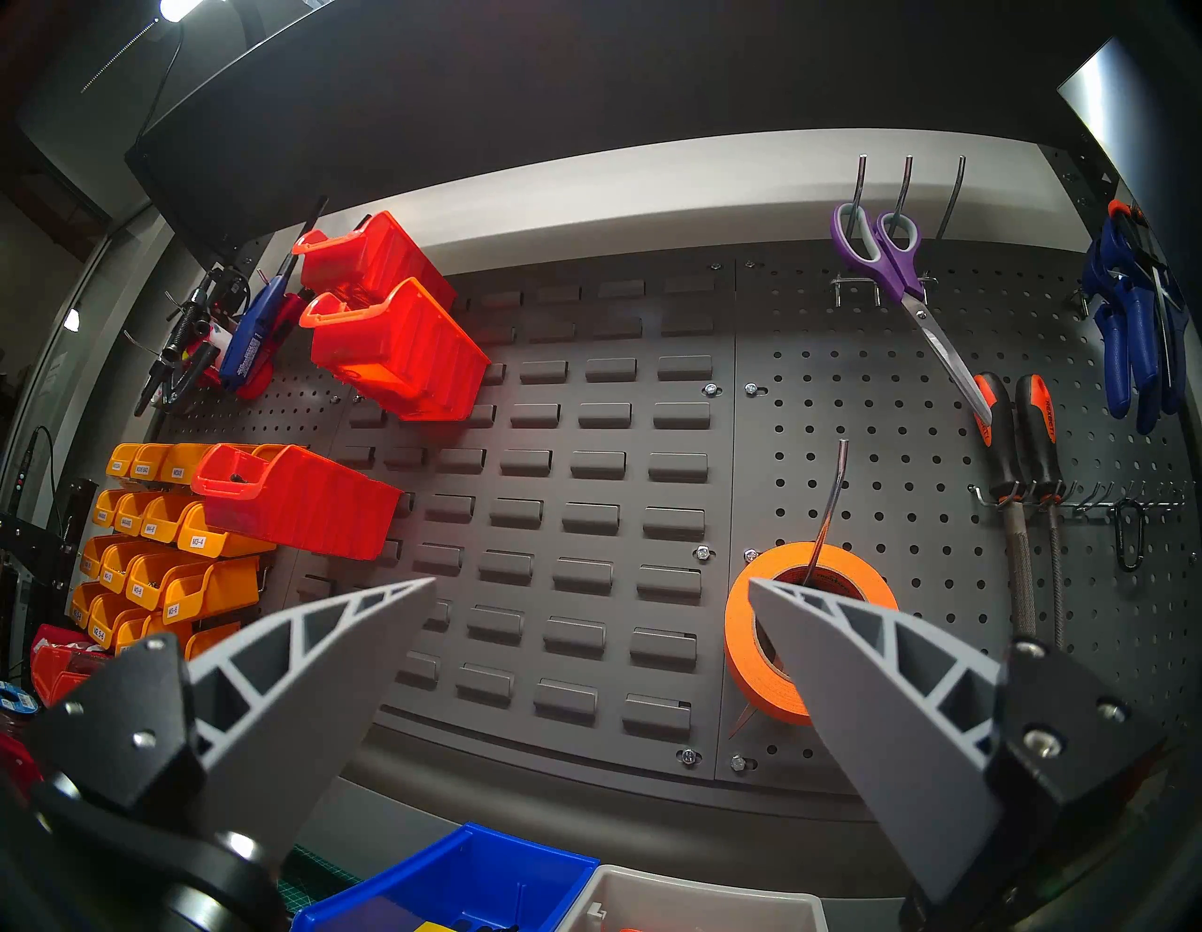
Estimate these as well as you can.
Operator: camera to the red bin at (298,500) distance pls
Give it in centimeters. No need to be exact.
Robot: 35
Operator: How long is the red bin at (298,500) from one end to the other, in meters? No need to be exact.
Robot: 0.18
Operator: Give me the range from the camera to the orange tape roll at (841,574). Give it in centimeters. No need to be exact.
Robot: 30
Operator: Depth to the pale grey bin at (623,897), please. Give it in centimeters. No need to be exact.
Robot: 26
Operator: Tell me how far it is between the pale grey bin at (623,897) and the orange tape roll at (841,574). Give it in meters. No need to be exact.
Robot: 0.26
